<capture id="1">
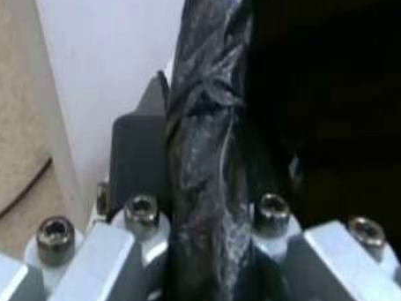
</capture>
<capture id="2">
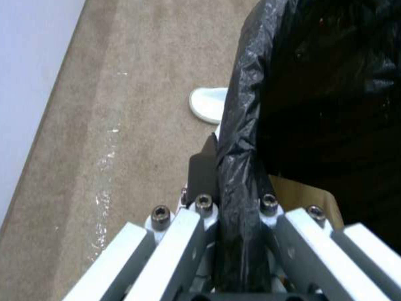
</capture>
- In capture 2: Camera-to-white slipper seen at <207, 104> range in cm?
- 66.5 centimeters.
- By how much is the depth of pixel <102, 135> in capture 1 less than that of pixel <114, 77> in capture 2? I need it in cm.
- 43.5 centimeters.
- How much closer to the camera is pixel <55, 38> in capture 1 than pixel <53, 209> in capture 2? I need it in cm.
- 31.3 centimeters.
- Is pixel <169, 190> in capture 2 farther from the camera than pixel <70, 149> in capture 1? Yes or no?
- Yes.
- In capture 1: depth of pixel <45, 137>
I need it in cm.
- 59.7 centimeters.
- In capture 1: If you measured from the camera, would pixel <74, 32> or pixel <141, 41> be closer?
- Pixel <74, 32>.
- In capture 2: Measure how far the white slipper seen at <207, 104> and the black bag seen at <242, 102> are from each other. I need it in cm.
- 56.0 centimeters.
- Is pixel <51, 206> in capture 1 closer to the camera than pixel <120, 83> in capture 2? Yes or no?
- Yes.
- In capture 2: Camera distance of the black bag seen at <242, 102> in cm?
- 11.1 centimeters.
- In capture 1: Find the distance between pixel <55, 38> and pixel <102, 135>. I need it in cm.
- 9.5 centimeters.
